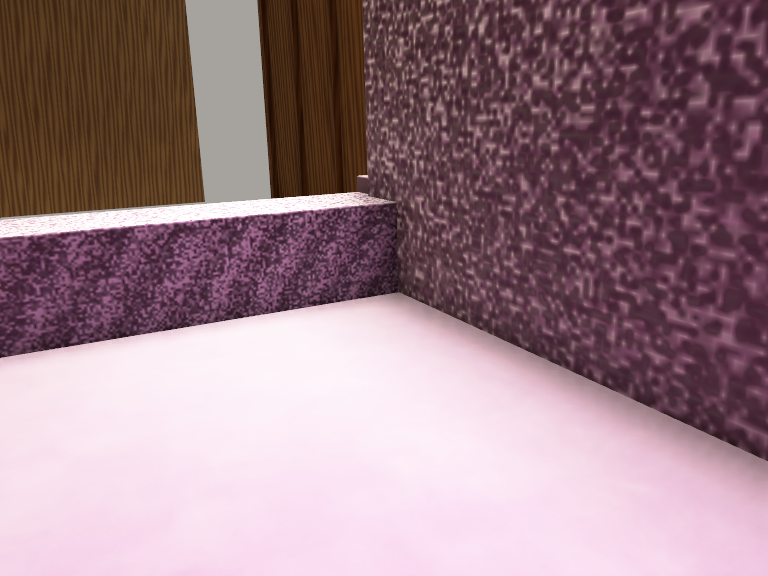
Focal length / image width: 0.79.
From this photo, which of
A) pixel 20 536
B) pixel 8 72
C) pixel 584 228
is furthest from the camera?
pixel 8 72

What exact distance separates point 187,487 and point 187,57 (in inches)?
229.01

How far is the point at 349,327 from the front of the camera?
22.35 inches

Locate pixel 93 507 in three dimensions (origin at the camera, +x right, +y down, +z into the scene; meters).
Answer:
(-0.145, 0.110, 0.306)

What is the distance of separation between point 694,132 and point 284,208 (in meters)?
0.396

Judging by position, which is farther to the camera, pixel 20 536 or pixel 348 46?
pixel 348 46

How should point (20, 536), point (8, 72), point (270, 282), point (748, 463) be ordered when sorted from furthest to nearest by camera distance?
point (8, 72) > point (270, 282) > point (748, 463) > point (20, 536)

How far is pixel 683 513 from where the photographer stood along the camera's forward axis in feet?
0.954

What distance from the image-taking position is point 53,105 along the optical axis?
5066 millimetres

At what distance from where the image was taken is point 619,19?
0.377 meters

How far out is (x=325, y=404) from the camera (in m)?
0.413

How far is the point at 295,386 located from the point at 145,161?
558.7 cm

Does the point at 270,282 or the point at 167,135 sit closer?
the point at 270,282

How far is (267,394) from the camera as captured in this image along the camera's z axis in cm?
43.0

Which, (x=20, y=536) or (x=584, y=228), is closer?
(x=20, y=536)

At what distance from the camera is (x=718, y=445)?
35.0cm

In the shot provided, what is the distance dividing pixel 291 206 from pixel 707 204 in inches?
16.15

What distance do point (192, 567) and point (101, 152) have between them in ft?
18.770

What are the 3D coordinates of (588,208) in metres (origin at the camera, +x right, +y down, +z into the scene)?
(0.140, -0.055, 0.420)

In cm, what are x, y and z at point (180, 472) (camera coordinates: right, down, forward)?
(-11.1, 10.1, 33.5)

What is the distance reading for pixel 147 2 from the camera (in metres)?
5.222

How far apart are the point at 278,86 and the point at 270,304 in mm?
2814

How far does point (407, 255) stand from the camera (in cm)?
65.4
